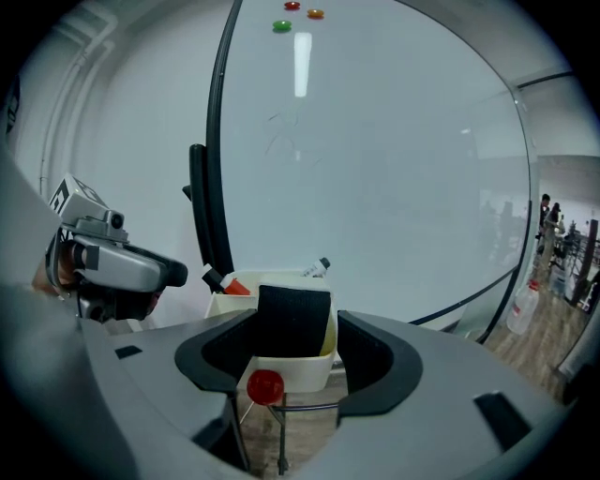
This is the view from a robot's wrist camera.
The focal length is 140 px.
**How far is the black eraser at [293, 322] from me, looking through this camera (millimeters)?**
Roughly 85mm.

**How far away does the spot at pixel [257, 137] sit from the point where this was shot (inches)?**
Roughly 5.6in.

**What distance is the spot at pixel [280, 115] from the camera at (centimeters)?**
Roughly 13.5cm.

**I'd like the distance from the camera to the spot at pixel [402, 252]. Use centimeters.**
Roughly 18.0cm.

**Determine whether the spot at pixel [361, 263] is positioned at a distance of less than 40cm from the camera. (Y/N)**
Y.

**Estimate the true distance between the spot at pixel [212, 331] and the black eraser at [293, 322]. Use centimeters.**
Roughly 5.0cm.

